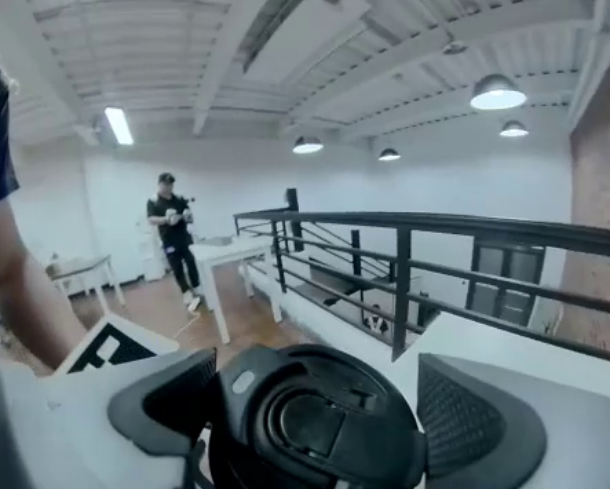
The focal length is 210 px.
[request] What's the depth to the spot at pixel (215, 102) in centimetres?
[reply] Approx. 301 cm
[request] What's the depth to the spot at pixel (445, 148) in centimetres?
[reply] Approx. 415 cm
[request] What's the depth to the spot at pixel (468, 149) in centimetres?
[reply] Approx. 372 cm
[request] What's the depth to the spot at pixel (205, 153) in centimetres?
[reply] Approx. 371 cm
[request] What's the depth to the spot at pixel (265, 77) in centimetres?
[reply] Approx. 207 cm
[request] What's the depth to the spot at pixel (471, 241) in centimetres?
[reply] Approx. 382 cm
